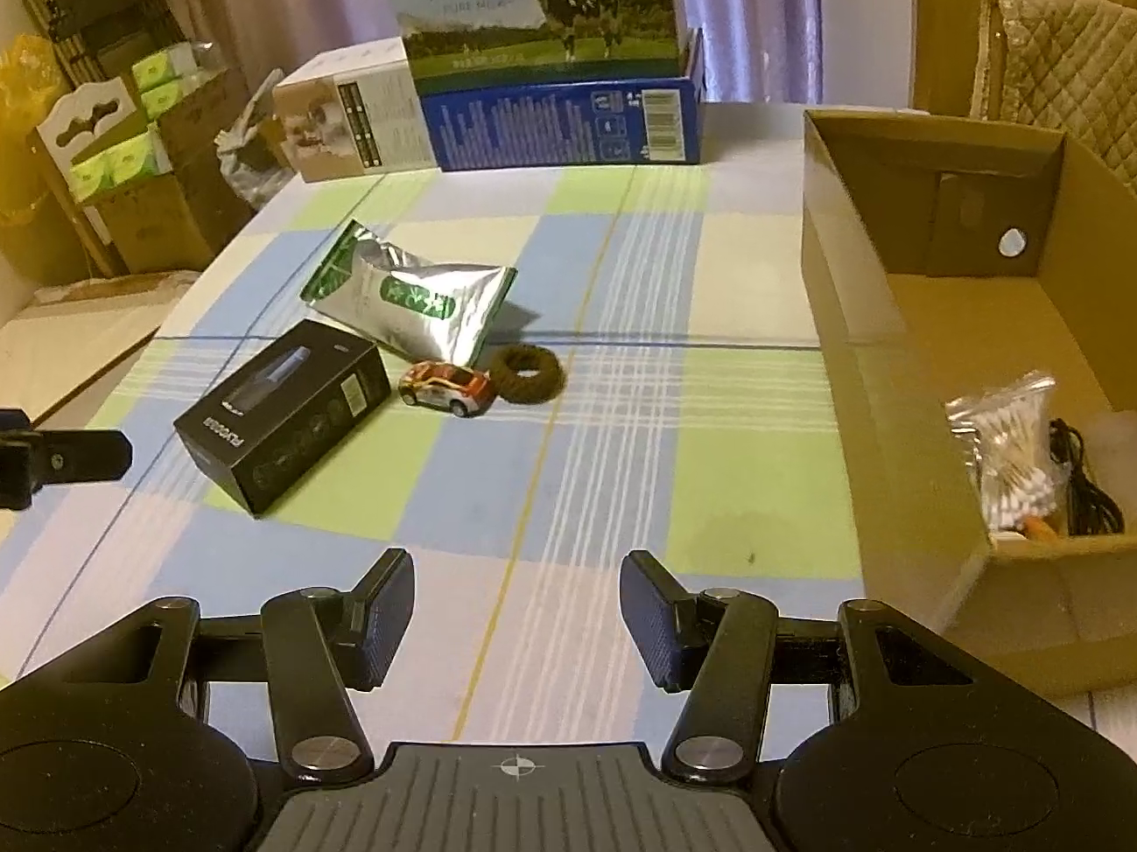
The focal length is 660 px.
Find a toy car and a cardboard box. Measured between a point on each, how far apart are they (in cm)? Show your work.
Toy car: pixel (452, 388), depth ≈ 40.5 cm
Cardboard box: pixel (257, 431), depth ≈ 36.6 cm
Offset across the image ≈ 11.6 cm
Depth offset = 40.5 - 36.6 = 3.9 cm
Straight-line distance = sqrt(offset across the image^2 + depth offset^2) = sqrt(11.6^2 + 3.9^2) = 12.2 cm
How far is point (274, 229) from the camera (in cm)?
66.8
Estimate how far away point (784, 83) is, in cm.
133.9
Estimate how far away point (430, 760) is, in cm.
5.6
